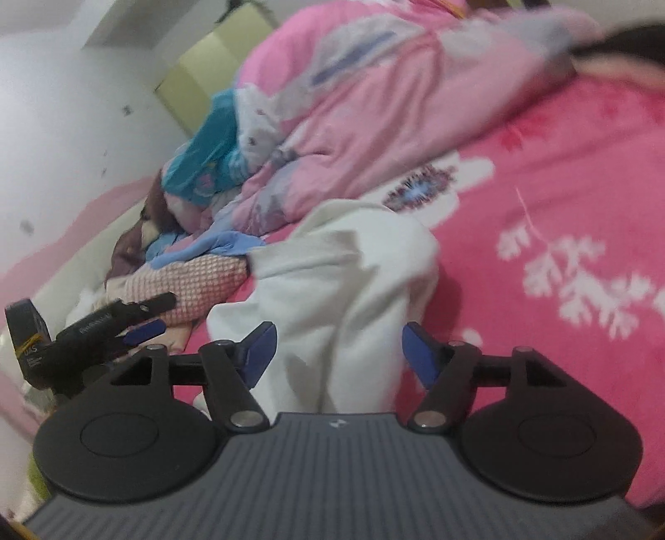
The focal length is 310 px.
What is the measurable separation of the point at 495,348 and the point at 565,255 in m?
0.089

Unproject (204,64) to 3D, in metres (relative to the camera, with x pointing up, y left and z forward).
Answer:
(1.479, 0.982, 1.791)

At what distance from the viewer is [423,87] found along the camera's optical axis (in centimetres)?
46.3

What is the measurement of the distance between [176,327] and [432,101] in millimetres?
630

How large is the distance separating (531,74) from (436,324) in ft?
1.560

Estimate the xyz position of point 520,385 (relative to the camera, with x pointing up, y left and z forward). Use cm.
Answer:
(-3.1, -4.7, 6.5)

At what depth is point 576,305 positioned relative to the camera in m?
0.149

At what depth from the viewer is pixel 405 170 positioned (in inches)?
18.83

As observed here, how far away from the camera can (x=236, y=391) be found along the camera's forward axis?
6.9cm

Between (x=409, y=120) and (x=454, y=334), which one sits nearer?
(x=454, y=334)

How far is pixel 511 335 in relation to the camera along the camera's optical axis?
0.562 ft

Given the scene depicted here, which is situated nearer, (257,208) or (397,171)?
(397,171)

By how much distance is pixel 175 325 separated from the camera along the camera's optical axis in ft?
1.792

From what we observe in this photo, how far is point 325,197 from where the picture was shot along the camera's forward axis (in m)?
0.549

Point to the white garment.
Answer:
[341, 283]

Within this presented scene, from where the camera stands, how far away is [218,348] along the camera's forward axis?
93 millimetres

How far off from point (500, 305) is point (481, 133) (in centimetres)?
34.6

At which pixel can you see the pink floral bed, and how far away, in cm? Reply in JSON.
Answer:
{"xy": [561, 175], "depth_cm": 24.3}

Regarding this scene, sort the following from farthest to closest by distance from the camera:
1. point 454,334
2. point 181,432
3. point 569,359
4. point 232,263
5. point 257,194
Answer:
point 257,194 → point 232,263 → point 454,334 → point 569,359 → point 181,432
